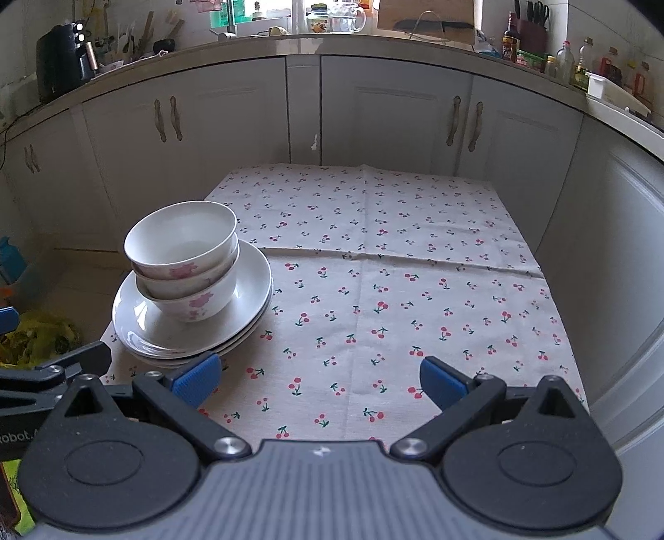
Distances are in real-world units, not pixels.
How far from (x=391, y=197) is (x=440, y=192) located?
0.107 metres

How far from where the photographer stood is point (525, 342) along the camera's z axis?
11.41 inches

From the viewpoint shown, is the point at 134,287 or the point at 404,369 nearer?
the point at 404,369

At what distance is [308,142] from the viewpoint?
0.780 m

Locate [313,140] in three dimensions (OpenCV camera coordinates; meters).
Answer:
(-0.023, -0.390, 0.775)

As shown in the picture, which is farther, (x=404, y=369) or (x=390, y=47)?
(x=390, y=47)

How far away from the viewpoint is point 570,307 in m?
0.681

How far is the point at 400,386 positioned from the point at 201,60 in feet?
2.744

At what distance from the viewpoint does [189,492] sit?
0.037 m

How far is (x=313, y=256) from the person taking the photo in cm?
40.4

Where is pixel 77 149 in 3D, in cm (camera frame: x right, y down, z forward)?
(-92.2, -51.0, 81.4)

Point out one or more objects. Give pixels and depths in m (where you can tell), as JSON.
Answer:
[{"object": "bowls", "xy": [183, 254]}, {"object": "plates", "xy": [249, 291], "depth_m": 0.324}, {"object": "cherry-print cloth", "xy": [415, 270], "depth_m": 0.382}]

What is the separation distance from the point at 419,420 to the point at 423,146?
72.6 centimetres

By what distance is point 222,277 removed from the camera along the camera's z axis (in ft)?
0.877

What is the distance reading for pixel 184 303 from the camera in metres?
0.256

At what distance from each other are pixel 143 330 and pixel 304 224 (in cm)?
27.4

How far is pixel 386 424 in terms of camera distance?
0.784 ft

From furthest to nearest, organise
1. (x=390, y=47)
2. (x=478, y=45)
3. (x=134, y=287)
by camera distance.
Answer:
(x=478, y=45) > (x=390, y=47) > (x=134, y=287)
